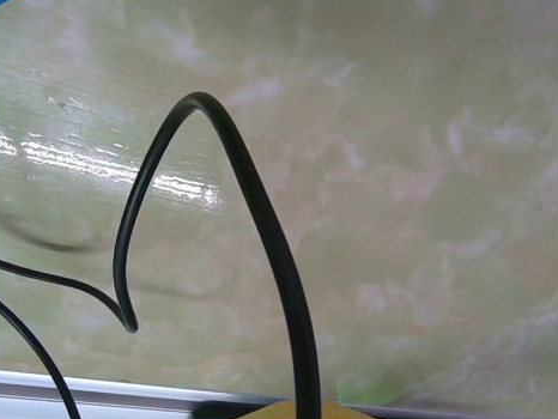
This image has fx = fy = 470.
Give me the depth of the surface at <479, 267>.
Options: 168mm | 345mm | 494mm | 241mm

241mm

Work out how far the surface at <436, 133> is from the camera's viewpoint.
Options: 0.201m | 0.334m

0.201m

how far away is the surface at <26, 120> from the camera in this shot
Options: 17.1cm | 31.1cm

17.1cm

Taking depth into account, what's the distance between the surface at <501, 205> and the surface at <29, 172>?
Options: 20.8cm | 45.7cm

20.8cm

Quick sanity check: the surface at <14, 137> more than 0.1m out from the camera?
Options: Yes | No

Yes

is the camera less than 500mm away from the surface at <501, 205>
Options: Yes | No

Yes

